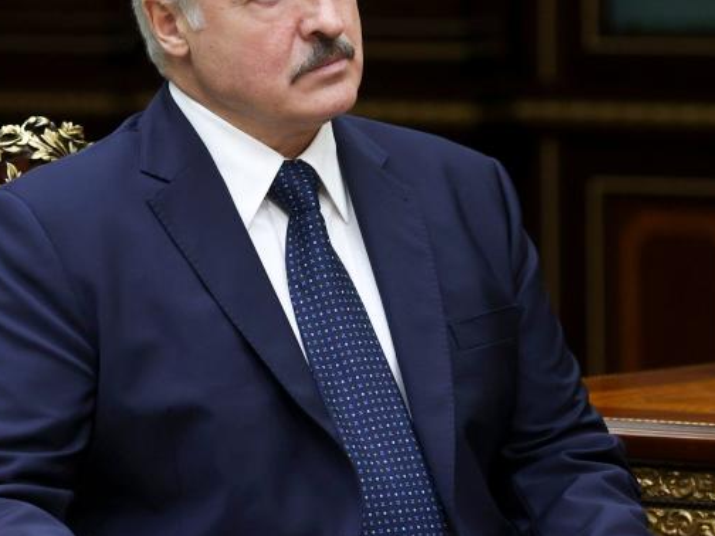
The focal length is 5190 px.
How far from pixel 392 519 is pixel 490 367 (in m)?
0.28

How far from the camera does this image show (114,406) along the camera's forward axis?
4471 mm

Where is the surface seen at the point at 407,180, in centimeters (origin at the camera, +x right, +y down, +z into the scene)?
(5, -8, 493)

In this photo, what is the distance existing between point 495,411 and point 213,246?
33cm

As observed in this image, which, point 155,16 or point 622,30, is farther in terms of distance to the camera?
point 622,30

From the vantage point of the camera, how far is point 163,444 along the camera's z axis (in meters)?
4.47

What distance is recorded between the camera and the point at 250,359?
4.54 metres

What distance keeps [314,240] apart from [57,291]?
32 centimetres

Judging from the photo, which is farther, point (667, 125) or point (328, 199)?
point (667, 125)

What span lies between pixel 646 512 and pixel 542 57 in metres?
7.01

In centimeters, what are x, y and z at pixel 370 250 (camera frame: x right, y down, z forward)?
(1, -2, 478)

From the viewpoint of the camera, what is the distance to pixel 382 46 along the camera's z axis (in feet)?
38.6

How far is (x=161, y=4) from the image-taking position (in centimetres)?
472

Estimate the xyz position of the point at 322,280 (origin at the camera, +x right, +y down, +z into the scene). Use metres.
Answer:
(-0.03, 0.01, 4.69)

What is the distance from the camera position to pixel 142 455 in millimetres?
4479

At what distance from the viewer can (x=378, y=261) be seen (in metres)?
4.77

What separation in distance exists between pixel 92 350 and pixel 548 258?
7.66 meters

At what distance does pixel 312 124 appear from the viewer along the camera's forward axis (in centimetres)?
466

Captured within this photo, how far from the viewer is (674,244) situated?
1181 cm

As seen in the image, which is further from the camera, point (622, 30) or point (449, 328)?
point (622, 30)

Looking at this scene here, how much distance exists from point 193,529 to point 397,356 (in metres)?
0.33
